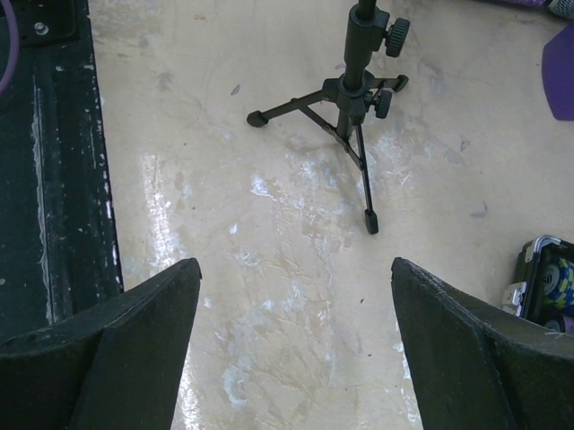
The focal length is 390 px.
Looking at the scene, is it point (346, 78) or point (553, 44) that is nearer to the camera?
point (346, 78)

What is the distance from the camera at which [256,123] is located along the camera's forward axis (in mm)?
387

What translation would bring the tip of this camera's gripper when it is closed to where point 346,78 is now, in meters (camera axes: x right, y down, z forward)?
(0.041, -0.127, 0.134)

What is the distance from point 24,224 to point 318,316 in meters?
0.286

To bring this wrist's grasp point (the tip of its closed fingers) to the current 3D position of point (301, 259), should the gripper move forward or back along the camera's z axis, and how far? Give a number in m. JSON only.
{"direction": "forward", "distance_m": 0.204}

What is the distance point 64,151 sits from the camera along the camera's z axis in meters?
0.392

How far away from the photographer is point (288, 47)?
42.1cm

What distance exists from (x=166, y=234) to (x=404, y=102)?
26.9 cm

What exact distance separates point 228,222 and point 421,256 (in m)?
0.179

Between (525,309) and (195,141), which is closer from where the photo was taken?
(525,309)

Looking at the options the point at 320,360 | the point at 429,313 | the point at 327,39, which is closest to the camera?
the point at 429,313

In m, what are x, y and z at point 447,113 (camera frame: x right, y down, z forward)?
(0.162, -0.103, 0.388)

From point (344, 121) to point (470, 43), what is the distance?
7.72 inches

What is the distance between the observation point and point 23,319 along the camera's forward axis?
341 millimetres

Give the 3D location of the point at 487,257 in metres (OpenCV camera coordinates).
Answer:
(0.180, 0.038, 0.343)

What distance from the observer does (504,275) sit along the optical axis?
0.338 metres

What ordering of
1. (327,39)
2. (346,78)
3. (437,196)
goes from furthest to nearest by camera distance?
(327,39) → (437,196) → (346,78)

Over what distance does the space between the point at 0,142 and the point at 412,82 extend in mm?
422

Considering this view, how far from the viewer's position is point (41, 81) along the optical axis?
0.417m

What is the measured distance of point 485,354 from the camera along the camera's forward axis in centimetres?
7.7

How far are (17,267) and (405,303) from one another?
1.190 ft

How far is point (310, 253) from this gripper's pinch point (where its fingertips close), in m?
0.206

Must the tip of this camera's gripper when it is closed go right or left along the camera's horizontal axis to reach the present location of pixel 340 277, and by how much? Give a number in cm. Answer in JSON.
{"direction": "right", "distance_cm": 4.5}

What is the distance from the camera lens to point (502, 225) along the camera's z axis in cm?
35.1

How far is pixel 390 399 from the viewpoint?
1.024 ft

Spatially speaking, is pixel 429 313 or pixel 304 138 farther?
pixel 304 138

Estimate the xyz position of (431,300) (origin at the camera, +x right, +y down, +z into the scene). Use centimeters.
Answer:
(4.0, 2.4, 10.6)
